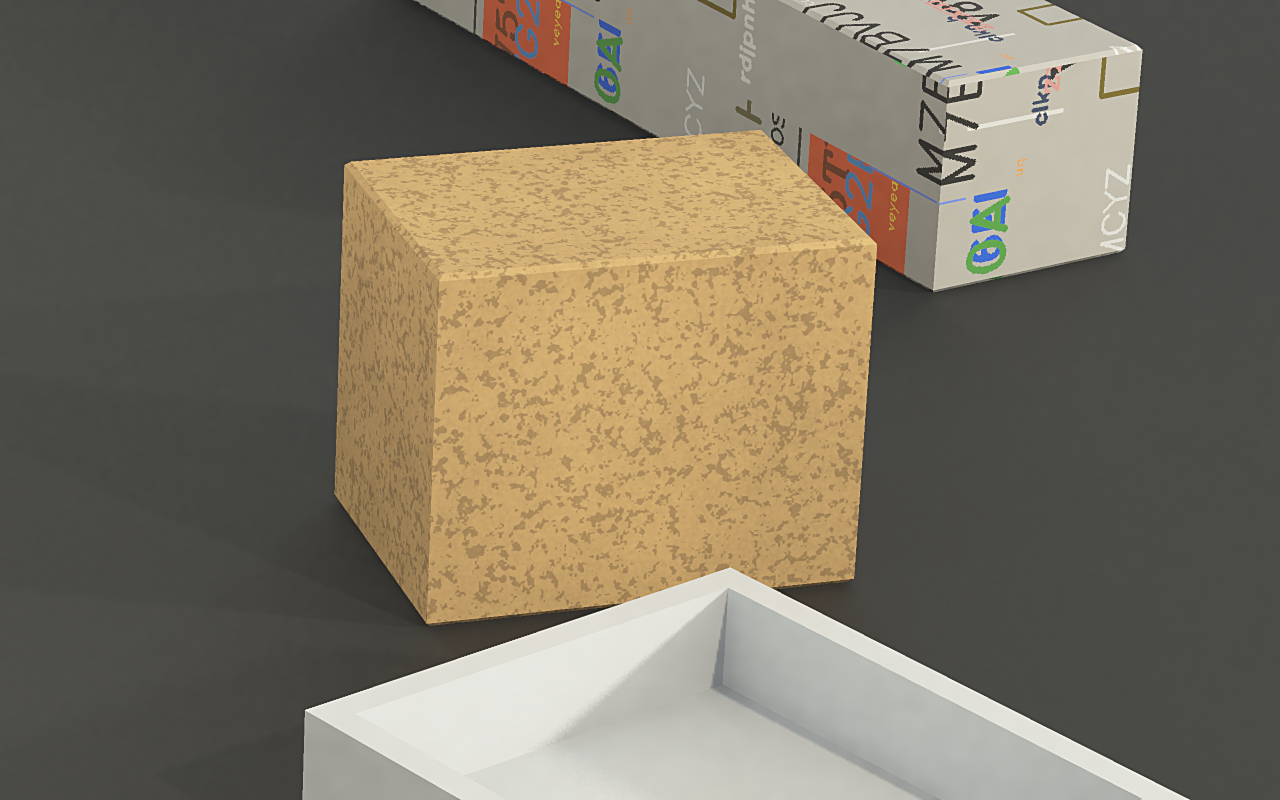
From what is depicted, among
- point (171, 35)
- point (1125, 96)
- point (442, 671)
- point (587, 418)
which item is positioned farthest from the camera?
point (171, 35)

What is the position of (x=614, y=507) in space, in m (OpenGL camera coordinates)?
(-0.004, -0.016, -0.829)

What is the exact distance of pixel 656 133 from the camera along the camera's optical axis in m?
1.018

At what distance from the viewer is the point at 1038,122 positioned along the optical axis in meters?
0.956

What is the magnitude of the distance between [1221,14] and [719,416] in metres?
0.297

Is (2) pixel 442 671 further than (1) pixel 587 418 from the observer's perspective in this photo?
No

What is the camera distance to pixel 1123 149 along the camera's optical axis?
969mm

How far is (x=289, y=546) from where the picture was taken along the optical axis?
0.851 metres

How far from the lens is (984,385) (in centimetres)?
92.1

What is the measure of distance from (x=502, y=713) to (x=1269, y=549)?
0.147m

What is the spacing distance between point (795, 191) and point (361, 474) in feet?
0.256

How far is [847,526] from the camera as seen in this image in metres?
0.844

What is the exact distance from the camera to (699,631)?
0.800 metres

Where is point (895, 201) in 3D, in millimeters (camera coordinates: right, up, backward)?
(43, 34, -960)

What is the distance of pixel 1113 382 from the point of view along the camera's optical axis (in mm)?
925

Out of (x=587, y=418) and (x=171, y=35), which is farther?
(x=171, y=35)

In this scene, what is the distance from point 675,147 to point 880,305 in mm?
102
